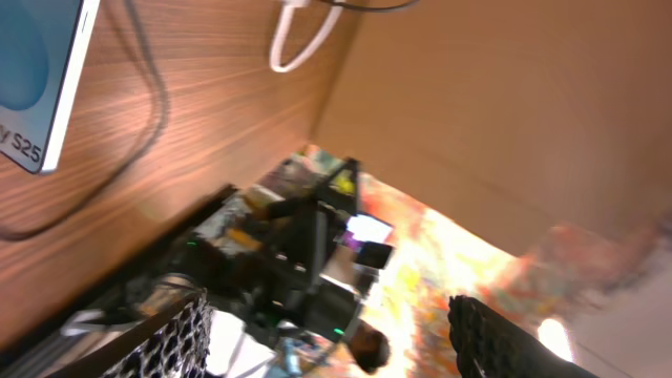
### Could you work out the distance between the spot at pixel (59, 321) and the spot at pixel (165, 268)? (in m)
0.124 m

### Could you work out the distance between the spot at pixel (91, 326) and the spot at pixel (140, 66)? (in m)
0.295 m

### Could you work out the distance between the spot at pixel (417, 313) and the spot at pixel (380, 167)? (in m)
2.272 m

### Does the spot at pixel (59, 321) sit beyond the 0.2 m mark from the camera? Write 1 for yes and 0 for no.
1

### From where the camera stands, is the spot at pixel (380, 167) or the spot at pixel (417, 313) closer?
the spot at pixel (380, 167)

